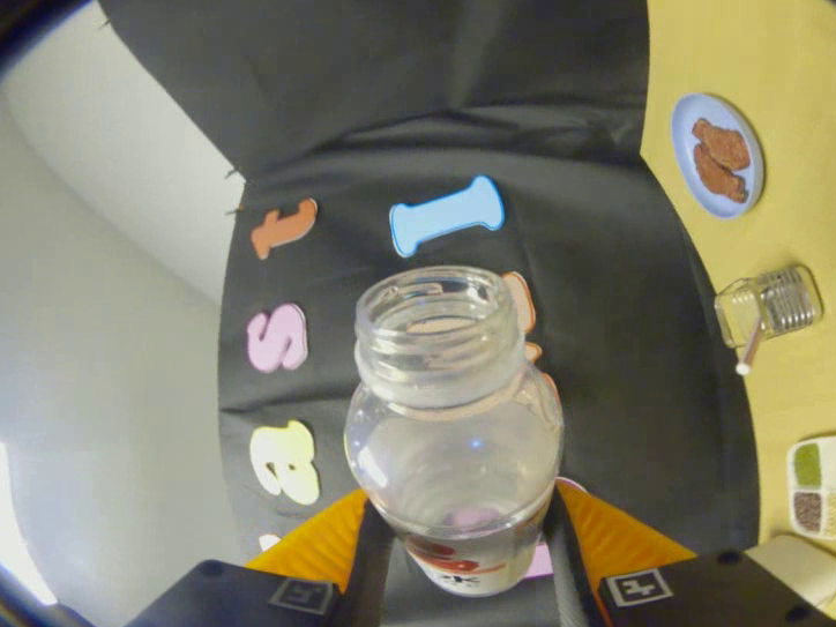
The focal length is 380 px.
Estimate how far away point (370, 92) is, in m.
0.930
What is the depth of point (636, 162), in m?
0.797
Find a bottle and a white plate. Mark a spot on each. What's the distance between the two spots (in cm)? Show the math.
Bottle: pixel (454, 425), depth ≈ 8.9 cm
White plate: pixel (706, 107), depth ≈ 35.4 cm
Offset in the image plane ≈ 51.2 cm
Depth offset = 35.4 − 8.9 = 26.5 cm
Distance = √(offset in the image plane² + depth offset²) = √(51.2² + 26.5²) = 57.7 cm
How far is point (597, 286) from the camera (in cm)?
73.4
